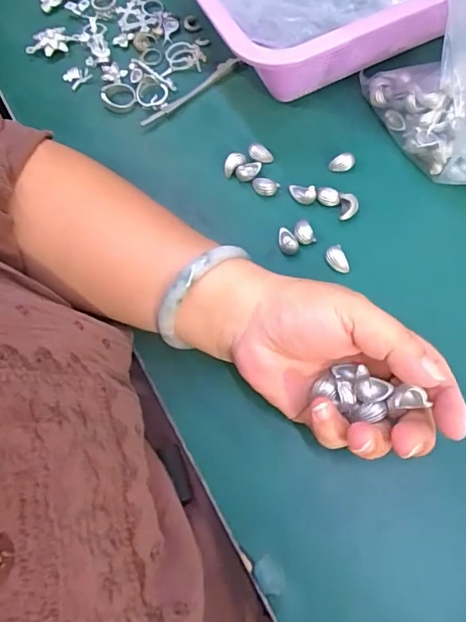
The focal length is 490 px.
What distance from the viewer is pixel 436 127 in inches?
12.97

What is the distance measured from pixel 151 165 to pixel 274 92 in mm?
109

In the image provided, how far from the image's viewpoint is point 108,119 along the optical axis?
386mm

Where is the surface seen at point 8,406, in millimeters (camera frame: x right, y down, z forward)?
(-81, 32, 199)

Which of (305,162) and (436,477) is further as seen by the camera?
(305,162)

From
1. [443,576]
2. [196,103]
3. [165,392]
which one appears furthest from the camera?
[196,103]

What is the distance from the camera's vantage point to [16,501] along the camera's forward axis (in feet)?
0.635

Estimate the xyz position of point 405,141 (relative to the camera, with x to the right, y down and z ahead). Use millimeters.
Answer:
(130, -128, 344)

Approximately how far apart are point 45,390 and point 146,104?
0.259 m

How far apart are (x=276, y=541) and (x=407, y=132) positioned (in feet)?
0.929

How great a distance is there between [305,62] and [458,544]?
0.963 ft

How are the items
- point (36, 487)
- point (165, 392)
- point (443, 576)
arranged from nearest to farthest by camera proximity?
1. point (36, 487)
2. point (443, 576)
3. point (165, 392)

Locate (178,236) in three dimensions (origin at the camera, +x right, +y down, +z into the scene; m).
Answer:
(-0.031, -0.046, 0.291)

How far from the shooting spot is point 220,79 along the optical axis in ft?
1.265

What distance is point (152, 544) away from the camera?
0.243m

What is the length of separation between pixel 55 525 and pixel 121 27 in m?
0.393

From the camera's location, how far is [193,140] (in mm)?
371

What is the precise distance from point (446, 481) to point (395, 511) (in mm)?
33

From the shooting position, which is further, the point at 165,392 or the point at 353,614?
the point at 165,392

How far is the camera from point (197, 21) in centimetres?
40.4

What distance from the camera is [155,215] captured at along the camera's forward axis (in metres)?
0.300

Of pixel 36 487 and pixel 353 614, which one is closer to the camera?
pixel 36 487

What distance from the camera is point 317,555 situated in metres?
0.288
